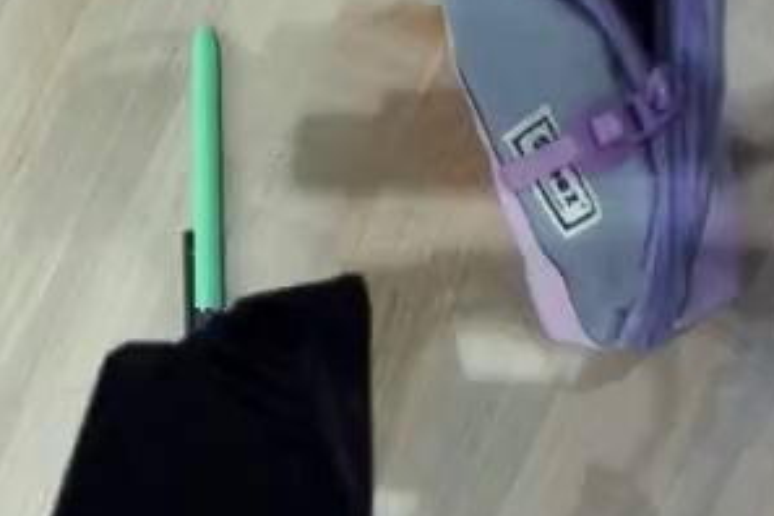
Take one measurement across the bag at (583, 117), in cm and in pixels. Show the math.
True span ≈ 7.4 cm
Endpoints: (478, 122), (721, 111)
Span in pixels = sqrt((721 - 478)^2 + (122 - 111)^2) = 243 px
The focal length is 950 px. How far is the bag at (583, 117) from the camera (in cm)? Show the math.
Distance = focal length * true span / span in pixels = 950 * 7.4 / 243 = 28.9 cm
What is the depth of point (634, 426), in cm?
33.6
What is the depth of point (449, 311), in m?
0.35
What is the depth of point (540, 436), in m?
0.34
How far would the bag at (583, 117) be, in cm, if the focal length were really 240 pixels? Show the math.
Distance = focal length * true span / span in pixels = 240 * 7.4 / 243 = 7.3 cm
